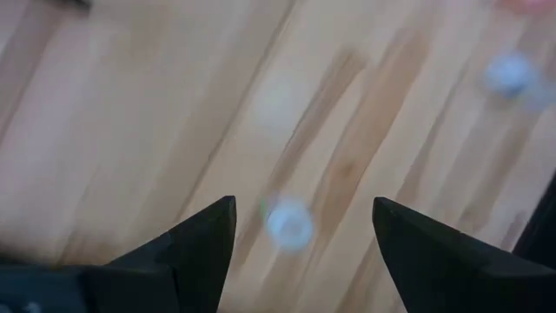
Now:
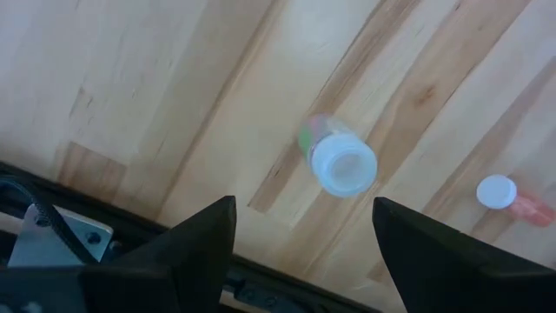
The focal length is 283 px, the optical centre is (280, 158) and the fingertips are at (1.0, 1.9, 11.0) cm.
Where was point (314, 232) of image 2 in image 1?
[283, 279]
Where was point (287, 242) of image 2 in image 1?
[261, 291]
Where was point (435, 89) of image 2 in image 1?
[355, 163]
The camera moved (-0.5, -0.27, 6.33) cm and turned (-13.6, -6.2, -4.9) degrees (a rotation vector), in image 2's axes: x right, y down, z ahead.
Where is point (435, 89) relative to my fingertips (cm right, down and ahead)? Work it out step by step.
Match in image 1: (355, 163)
Lens distortion: small
Corrected for the turn = (355, 163) rotated by (13.6, 6.2, 4.9) degrees = (393, 102)
Shift in x = 393 - 435 = -42 px
Pixels from centre = 393 - 280 = 113 px
Depth = (focal length × move right - pixels from centre × move ahead) / shift = (283 × (-0.5) - 113 × 6.33) / (-42) = (-141.5 - 715.29) / (-42) = -856.79 / (-42) = 20.4 cm
Right of the camera ≈ 11.3 cm
Down from the camera ≈ -5.1 cm
From the fingertips = (right, down, depth) - fingertips = (11.3, -5.1, 20.4) - (1.0, 1.9, 11.0) = (10.3, -7.0, 9.4) cm
Between the fingers? no
